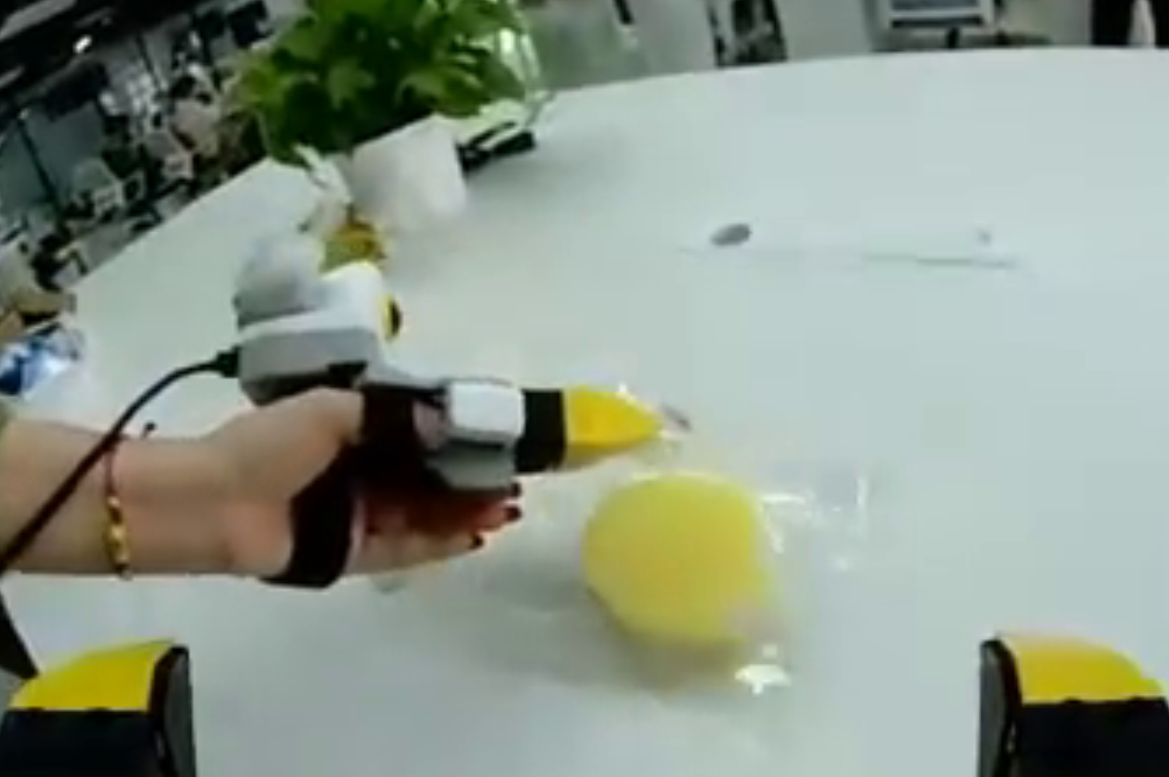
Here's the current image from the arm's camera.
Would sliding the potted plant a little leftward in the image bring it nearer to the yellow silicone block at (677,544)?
No.

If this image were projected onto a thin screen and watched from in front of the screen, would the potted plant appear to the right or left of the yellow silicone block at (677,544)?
Left.

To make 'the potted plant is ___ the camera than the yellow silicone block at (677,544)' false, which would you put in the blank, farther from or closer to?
Closer to.

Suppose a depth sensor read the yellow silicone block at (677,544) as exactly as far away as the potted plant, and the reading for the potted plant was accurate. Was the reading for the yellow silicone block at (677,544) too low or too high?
Too high.

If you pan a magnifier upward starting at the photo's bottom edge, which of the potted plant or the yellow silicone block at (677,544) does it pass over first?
The yellow silicone block.

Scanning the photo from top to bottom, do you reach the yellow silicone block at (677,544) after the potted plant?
Yes.

